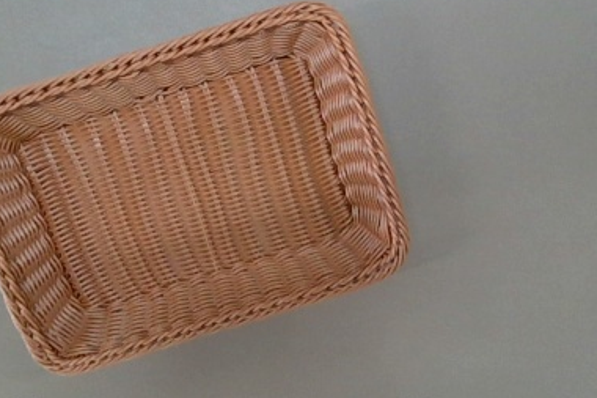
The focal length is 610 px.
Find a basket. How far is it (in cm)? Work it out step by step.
Location: (189, 186)
Edge pixels: (136, 52), (222, 328)
Span in pixels = √((222 − 136)² + (328 − 52)²) = 289 px
Real span ≈ 24.1 cm
Distance = focal length × real span / span in pixels = 610 × 24.1 / 289 = 50.9 cm
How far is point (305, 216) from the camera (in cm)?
57.1
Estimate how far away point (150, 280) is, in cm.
57.3
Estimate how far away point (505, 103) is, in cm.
56.7
